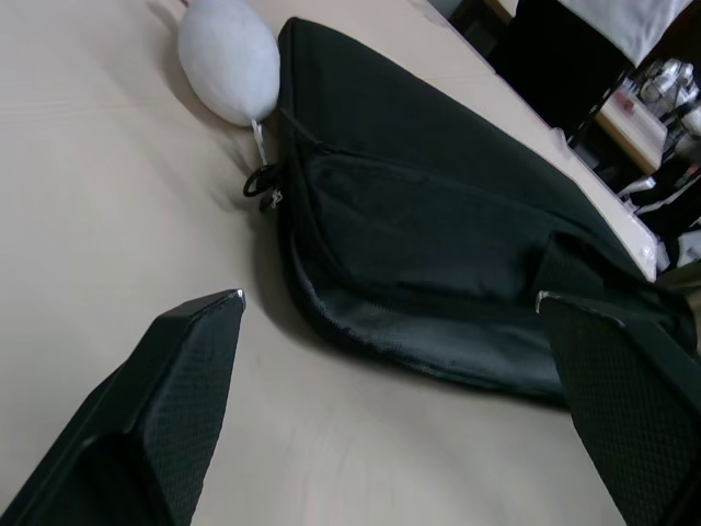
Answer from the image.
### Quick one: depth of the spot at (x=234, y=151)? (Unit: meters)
Approx. 0.253 meters

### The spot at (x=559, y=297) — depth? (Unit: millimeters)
Approx. 96 millimeters

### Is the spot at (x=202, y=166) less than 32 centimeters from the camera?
Yes

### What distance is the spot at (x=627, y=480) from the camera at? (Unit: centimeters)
Approx. 7.0 centimeters

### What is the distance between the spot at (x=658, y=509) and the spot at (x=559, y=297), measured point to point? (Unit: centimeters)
Approx. 4.4 centimeters

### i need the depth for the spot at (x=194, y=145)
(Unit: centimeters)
Approx. 24.0 centimeters

